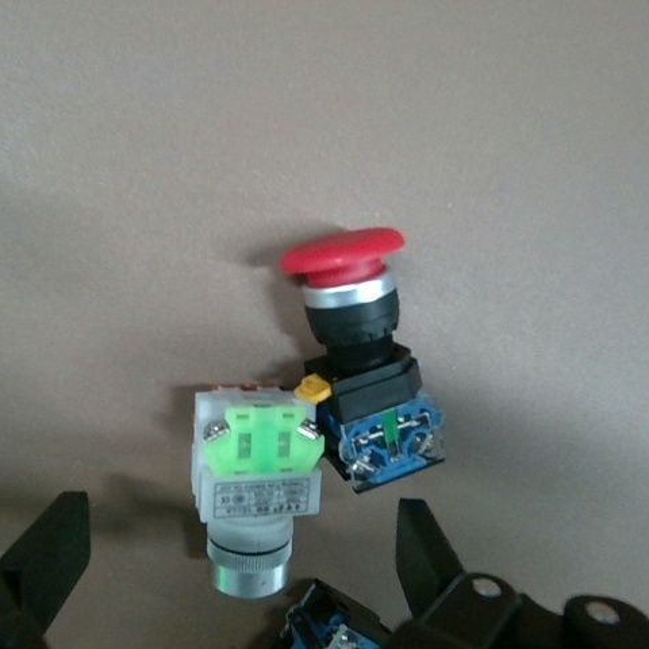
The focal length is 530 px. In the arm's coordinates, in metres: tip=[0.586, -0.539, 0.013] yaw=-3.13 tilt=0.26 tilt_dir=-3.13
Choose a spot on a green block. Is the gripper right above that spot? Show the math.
Green block: pixel (253, 467)
Spot straight below the gripper: (244, 528)
Gap right in the picture ≈ 0.001 m
Gap up in the picture ≈ 0.024 m
Picture right, in the arm's axes = (cos(yaw), sin(yaw)) = (cos(-3.13), sin(-3.13)) = (-1.000, -0.012)
Picture up, in the arm's axes = (-sin(yaw), cos(yaw)) = (0.012, -1.000)
Move = gap right × picture right + gap up × picture up = 0.001 × (-1.000, -0.012) + 0.024 × (0.012, -1.000) = (-0.001, -0.024) m
Target = tip + move = (0.586, -0.539) + (-0.001, -0.024) = (0.585, -0.563) m
Distance to move = √((-0.001)² + (-0.024)²) = 0.024 m
Lined up (within 0.02 m)? 0.024 ≥ 0.02, so no
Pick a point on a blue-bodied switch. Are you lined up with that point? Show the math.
Blue-bodied switch: pixel (321, 630)
Spot straight below the gripper: (244, 528)
Gap right in the picture ≈ 0.026 m
Gap up in the picture ≈ -0.040 m
Picture right, in the arm's axes = (cos(yaw), sin(yaw)) = (cos(-3.13), sin(-3.13)) = (-1.000, -0.012)
Picture up, in the arm's axes = (-sin(yaw), cos(yaw)) = (0.012, -1.000)
Move = gap right × picture right + gap up × picture up = 0.026 × (-1.000, -0.012) + (-0.040) × (0.012, -1.000) = (-0.026, 0.040) m
Target = tip + move = (0.586, -0.539) + (-0.026, 0.040) = (0.560, -0.499) m
Distance to move = √((-0.026)² + 0.040²) = 0.048 m
Lined up (within 0.02 m)? 0.048 ≥ 0.02, so no
